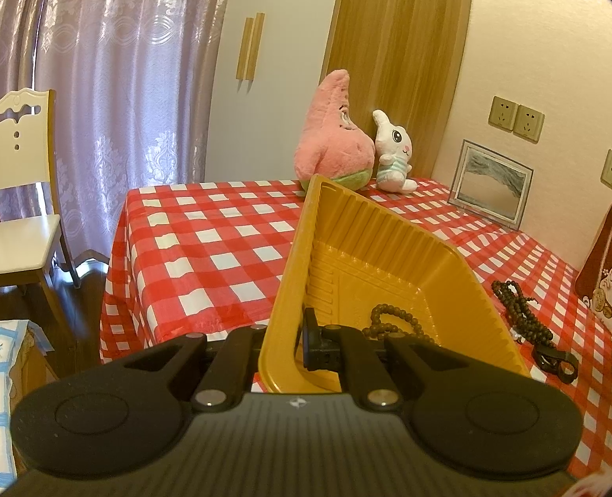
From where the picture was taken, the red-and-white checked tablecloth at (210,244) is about 33.4 cm away.
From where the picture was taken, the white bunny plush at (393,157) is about 60.2 cm away.
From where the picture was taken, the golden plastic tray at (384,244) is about 33.3 cm away.
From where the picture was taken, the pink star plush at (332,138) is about 47.6 cm away.
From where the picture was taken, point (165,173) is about 121.5 cm away.
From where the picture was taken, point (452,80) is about 70.9 cm away.
